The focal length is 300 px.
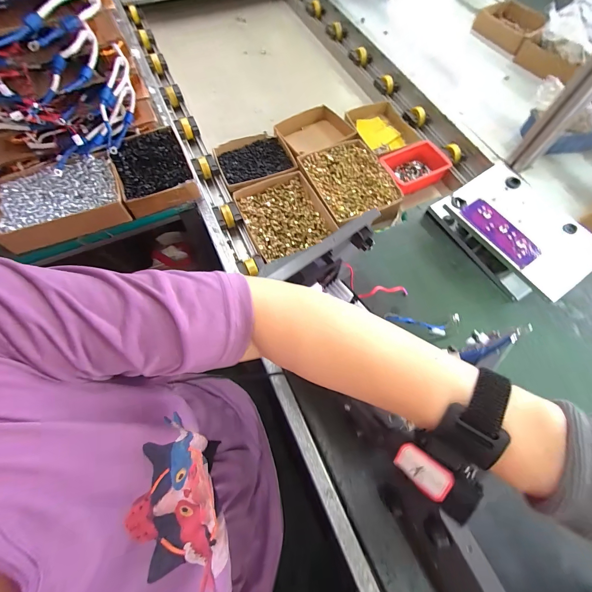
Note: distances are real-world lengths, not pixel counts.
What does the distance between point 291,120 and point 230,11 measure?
72.6 cm

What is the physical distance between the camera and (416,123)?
785mm

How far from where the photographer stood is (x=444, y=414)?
19.6 centimetres

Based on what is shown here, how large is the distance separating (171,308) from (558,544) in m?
0.53

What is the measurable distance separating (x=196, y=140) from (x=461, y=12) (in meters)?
1.33

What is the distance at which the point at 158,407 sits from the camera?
267mm

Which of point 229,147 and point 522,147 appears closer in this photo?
point 522,147

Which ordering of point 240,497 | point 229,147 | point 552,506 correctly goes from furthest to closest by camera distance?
point 229,147 > point 240,497 > point 552,506

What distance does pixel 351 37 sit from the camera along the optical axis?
0.94 metres

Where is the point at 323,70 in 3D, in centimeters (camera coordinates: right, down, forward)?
(9.1, -73.8, 97.6)

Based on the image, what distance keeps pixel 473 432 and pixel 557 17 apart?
1.05m

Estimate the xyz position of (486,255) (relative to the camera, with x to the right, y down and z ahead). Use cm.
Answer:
(34.0, -7.3, 53.1)

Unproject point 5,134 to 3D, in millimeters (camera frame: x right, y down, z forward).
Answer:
(-522, -290, 537)

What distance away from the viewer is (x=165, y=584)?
206 millimetres

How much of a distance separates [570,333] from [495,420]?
1.501ft

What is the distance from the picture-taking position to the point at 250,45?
41.61 inches

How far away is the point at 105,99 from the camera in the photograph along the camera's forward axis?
0.52 m

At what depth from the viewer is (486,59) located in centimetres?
83.4

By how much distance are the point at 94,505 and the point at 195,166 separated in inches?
26.33

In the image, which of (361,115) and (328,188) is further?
(361,115)

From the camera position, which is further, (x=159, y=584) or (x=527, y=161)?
(x=527, y=161)

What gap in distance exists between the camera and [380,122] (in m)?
0.82

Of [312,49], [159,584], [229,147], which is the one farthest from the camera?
[312,49]
